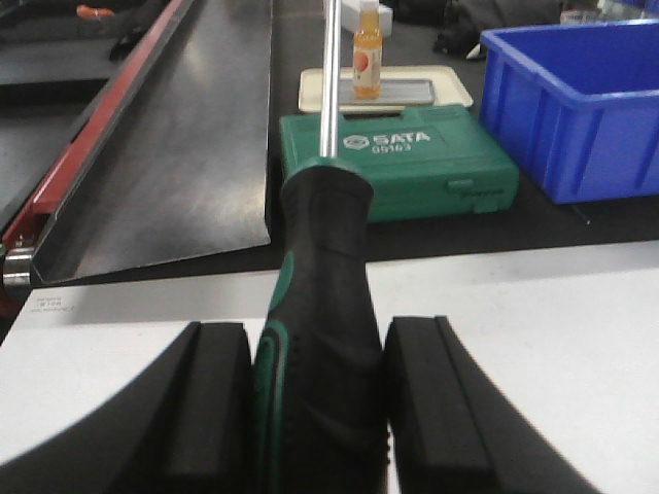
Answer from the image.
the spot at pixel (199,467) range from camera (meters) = 0.073
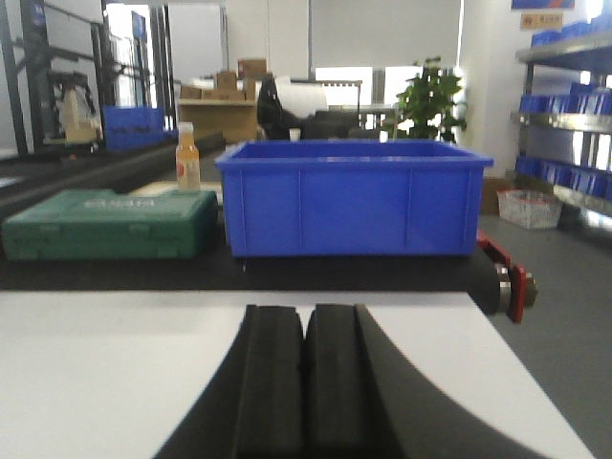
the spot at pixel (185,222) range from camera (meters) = 0.828
